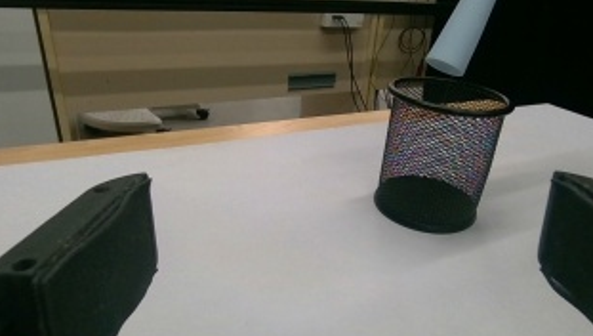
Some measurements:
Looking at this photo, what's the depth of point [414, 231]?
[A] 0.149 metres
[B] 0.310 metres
B
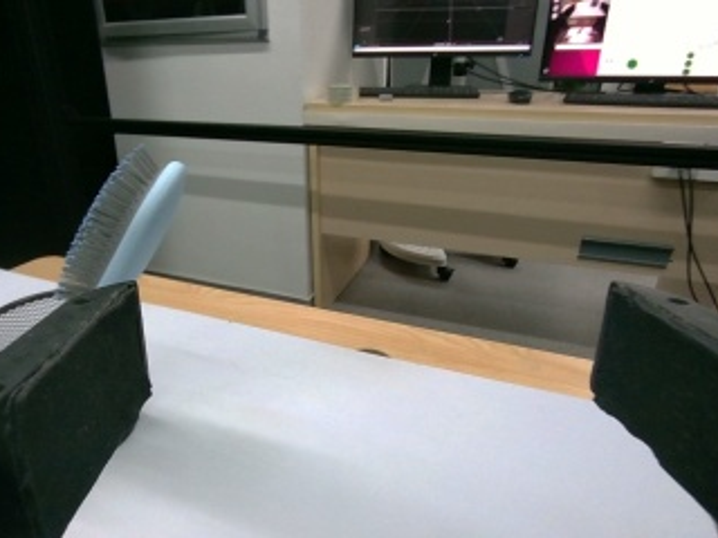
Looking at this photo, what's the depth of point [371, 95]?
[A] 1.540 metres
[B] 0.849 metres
A
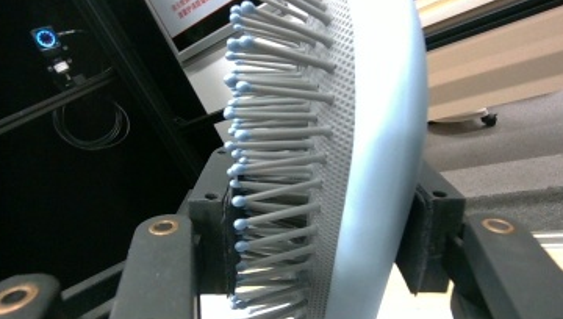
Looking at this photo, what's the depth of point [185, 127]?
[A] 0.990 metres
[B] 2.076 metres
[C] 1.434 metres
C
